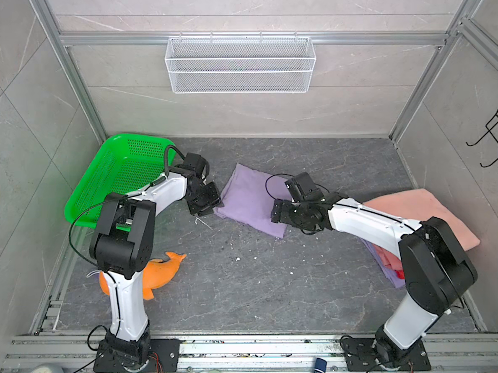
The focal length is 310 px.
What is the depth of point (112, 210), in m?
0.54
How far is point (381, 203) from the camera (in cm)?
93.7
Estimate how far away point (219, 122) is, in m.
1.23
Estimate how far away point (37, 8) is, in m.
0.84
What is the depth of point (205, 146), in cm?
120.8
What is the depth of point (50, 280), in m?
0.92
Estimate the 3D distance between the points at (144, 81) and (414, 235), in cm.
92.1
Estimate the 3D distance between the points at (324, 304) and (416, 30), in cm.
85.5
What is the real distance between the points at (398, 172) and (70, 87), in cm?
120.0
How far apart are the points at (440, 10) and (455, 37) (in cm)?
9.8
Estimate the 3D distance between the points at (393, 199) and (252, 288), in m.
0.51
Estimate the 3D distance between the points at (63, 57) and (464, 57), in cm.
122.1
